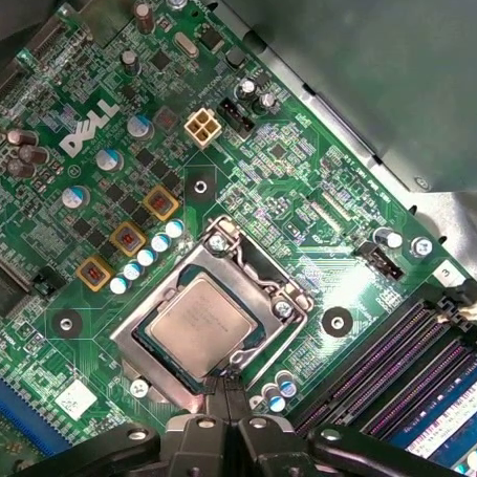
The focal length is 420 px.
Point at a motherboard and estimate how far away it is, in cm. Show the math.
Location: (158, 230)
Endpoints: (2, 404), (303, 104)
Size in the image = sqrt((303 - 2)^2 + (404 - 104)^2) = 425 px
Physical size ≈ 16.3 cm
Distance from the camera = focal length * physical size / size in the image = 420 * 16.3 / 425 = 16.1 cm
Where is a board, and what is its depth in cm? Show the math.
Location: (288, 182)
Endpoints: (14, 388), (300, 102)
Size in the image = sqrt((300 - 14)^2 + (388 - 102)^2) = 404 px
Physical size ≈ 16.0 cm
Distance from the camera = focal length * physical size / size in the image = 420 * 16.0 / 404 = 16.6 cm
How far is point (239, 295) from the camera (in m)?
0.158
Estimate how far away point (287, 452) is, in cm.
9.1
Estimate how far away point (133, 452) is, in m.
0.092
